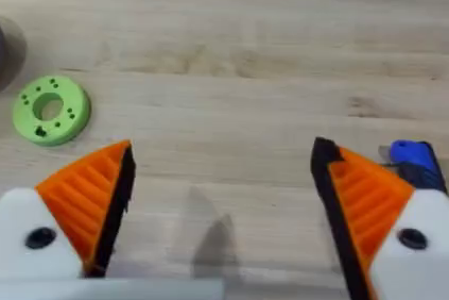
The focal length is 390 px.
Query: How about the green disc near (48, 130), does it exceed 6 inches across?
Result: no
